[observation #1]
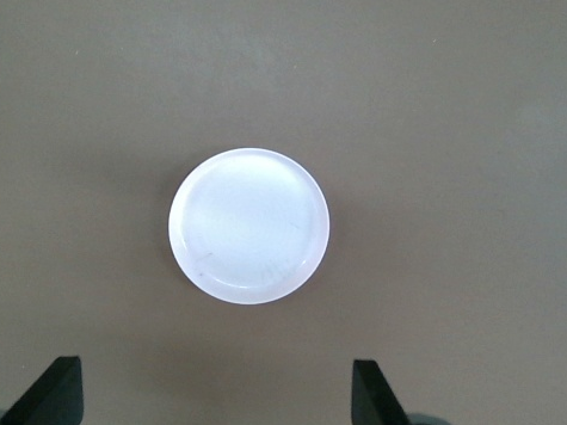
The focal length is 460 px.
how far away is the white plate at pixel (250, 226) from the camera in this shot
Roughly 0.548 metres
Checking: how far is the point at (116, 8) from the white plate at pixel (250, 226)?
Roughly 0.284 metres
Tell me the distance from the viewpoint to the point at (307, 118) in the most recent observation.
Roughly 0.532 metres
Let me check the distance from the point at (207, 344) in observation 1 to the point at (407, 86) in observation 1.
Roughly 0.393 metres
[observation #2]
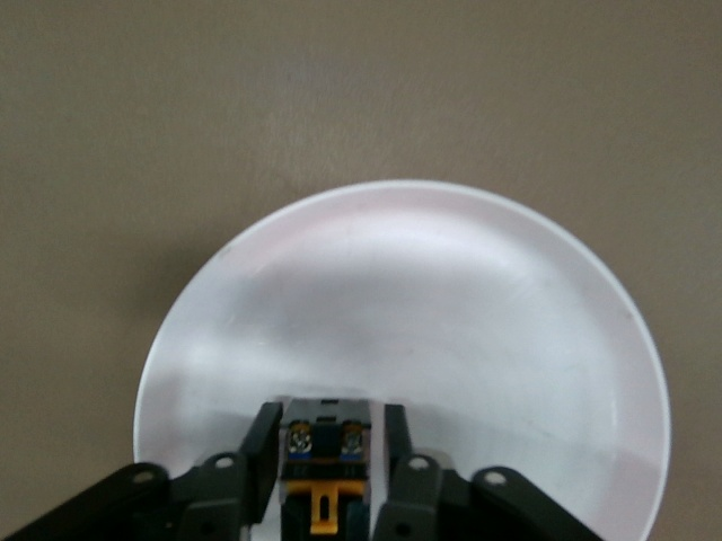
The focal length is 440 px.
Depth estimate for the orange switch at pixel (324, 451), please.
Roughly 0.138 metres
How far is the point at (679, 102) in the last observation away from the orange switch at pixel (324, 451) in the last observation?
Roughly 0.177 metres
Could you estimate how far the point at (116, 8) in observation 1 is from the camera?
Roughly 0.484 metres
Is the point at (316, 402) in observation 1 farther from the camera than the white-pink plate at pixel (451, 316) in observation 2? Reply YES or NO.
YES
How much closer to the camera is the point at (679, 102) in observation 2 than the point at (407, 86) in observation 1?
0.378 metres
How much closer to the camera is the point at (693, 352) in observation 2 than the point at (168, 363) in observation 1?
0.409 metres
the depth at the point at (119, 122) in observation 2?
Roughly 0.158 metres
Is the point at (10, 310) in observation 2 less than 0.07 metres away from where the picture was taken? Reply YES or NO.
NO
